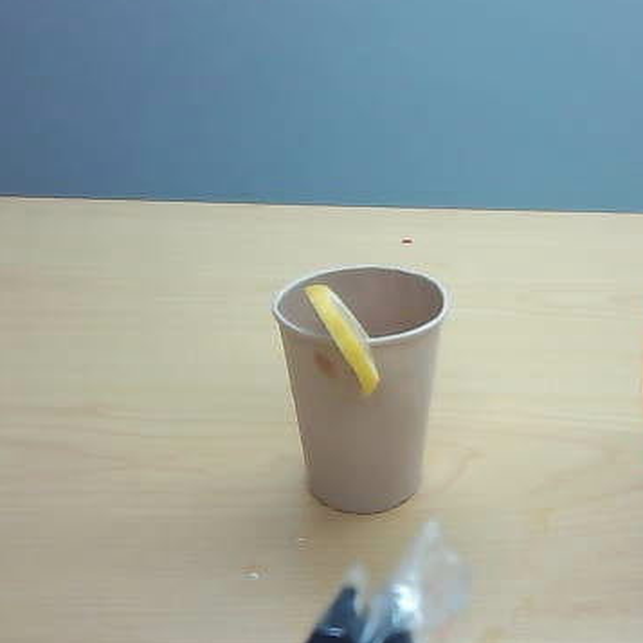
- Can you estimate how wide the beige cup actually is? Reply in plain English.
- From the image, the width of the beige cup is estimated at 5.9 cm.
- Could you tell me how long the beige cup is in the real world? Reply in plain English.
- At its longest, the beige cup measures roughly 11.0 cm.
